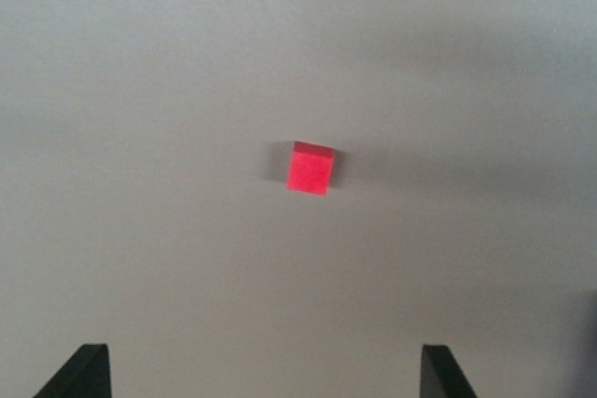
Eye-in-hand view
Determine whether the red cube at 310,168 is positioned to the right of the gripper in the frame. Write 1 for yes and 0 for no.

1

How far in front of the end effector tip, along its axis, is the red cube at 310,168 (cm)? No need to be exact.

It's 29 cm.

